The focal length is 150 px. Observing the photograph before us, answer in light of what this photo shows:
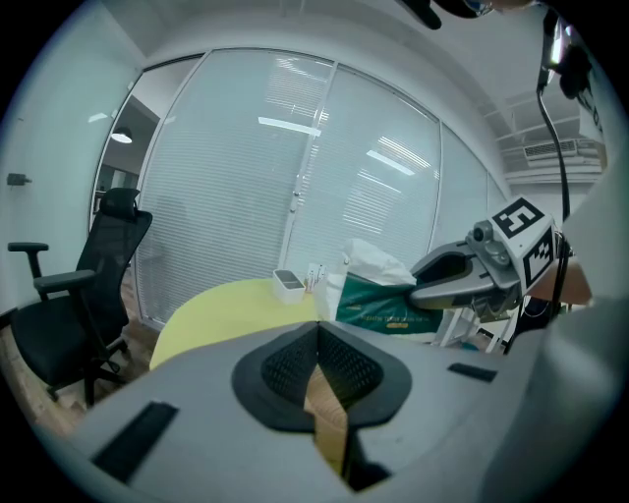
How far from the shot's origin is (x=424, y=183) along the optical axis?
90.9cm

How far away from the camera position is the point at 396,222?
0.91 metres

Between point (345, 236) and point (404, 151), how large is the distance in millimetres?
775

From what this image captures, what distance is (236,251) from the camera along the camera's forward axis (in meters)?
0.77

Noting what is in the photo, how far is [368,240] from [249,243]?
705 mm

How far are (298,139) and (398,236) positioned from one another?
2.879ft

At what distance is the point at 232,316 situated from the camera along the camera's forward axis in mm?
352

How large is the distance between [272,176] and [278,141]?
213 mm

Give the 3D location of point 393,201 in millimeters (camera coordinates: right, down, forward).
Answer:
(516, -318, 885)

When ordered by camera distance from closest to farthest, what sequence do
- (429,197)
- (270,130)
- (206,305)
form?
(206,305) → (270,130) → (429,197)

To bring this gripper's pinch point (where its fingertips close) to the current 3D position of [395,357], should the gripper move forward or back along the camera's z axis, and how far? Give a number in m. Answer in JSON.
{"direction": "back", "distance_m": 0.059}

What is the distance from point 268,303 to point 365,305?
0.41 meters

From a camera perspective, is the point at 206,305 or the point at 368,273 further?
the point at 206,305

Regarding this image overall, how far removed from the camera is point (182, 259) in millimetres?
713

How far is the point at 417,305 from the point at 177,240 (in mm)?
1093

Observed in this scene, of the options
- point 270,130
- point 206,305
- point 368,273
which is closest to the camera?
point 368,273

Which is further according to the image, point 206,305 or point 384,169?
point 384,169

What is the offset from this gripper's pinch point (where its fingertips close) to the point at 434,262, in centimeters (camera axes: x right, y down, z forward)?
(15.3, -3.6, 5.7)

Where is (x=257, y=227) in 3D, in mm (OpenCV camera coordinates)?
(-314, -124, 775)

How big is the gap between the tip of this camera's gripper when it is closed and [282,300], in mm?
431

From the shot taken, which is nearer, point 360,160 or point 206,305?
point 206,305

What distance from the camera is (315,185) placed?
79.3 centimetres

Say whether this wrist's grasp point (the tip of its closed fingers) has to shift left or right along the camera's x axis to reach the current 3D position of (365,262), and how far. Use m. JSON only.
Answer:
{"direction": "right", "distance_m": 0.046}

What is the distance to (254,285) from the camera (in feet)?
1.88

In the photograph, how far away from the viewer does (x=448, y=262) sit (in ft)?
0.53

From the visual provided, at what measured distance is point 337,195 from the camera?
2.697 ft

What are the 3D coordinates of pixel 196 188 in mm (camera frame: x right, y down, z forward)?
(-679, -354, 672)
